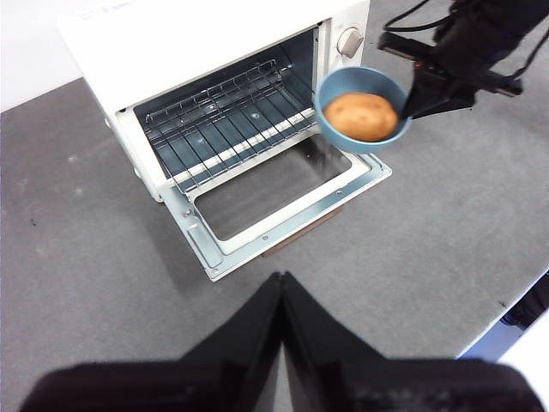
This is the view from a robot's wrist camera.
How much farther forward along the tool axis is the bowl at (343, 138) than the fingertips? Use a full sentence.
The axial distance from the jaws to the bowl at (343, 138) is 36.8 cm.
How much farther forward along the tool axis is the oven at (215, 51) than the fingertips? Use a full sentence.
The axial distance from the jaws to the oven at (215, 51) is 37.9 cm.
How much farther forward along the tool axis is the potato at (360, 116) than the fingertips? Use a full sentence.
The axial distance from the jaws to the potato at (360, 116) is 38.7 cm.
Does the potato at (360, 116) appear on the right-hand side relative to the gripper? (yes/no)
Yes
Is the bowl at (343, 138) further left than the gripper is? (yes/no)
No
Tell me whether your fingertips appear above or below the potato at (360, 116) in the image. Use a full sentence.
In the image, the fingertips are below the potato at (360, 116).
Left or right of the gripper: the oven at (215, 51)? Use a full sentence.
In this image, the oven at (215, 51) sits on the gripper's left.
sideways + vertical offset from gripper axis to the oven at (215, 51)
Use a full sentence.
The alignment correction needed for the oven at (215, 51) in the gripper frame is 7.6 cm to the left and 8.0 cm up.
